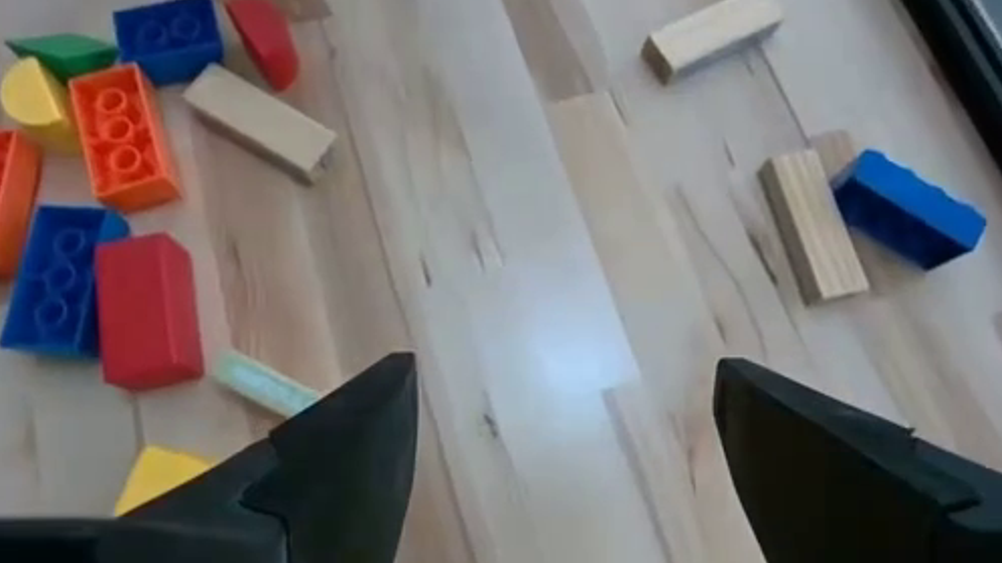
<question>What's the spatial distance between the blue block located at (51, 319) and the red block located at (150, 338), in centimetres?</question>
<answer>around 5.2 centimetres</answer>
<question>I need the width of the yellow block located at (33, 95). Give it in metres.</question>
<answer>around 0.026 metres</answer>
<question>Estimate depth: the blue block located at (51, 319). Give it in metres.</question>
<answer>around 0.278 metres</answer>
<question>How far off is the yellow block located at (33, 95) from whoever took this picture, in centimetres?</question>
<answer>around 29.5 centimetres</answer>
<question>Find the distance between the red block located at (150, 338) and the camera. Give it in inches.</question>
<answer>around 10.4 inches</answer>
